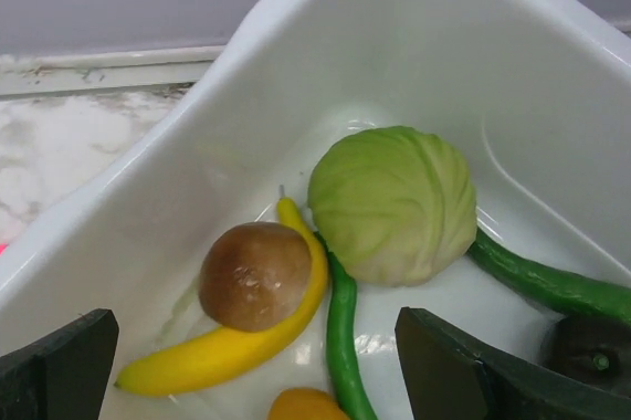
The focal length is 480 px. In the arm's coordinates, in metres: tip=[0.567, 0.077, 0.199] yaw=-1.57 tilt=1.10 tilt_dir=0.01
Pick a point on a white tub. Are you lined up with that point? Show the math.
White tub: at (601, 146)
Where the gripper would land, going straight down: (266, 343)
Offset right in the picture ≈ 0.174 m
Offset up in the picture ≈ 0.094 m
Picture right, in the arm's axes = (cos(yaw), sin(yaw)) = (cos(-1.57), sin(-1.57)) = (0.001, -1.000)
Picture up, in the arm's axes = (-sin(yaw), cos(yaw)) = (1.000, 0.001)
Move = offset right × picture right + offset up × picture up = 0.174 × (0.001, -1.000) + 0.094 × (1.000, 0.001) = (0.094, -0.174) m
Target = tip + move = (0.567, 0.077) + (0.094, -0.174) = (0.661, -0.097) m
Length of the move = √(0.094² + (-0.174)²) = 0.198 m
Lined up (within 0.02 m)? 0.198 ≥ 0.02, so no
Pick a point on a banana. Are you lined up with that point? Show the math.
Banana: at (198, 364)
Where the gripper would land, going straight down: (266, 343)
Offset right in the picture ≈ -0.041 m
Offset up in the picture ≈ -0.012 m
Picture right, in the arm's axes = (cos(yaw), sin(yaw)) = (cos(-1.57), sin(-1.57)) = (0.001, -1.000)
Picture up, in the arm's axes = (-sin(yaw), cos(yaw)) = (1.000, 0.001)
Move = offset right × picture right + offset up × picture up = -0.041 × (0.001, -1.000) + (-0.012) × (1.000, 0.001) = (-0.012, 0.041) m
Target = tip + move = (0.567, 0.077) + (-0.012, 0.041) = (0.555, 0.118) m
Length of the move = √((-0.012)² + 0.041²) = 0.043 m
Lined up (within 0.02 m)? 0.043 ≥ 0.02, so no
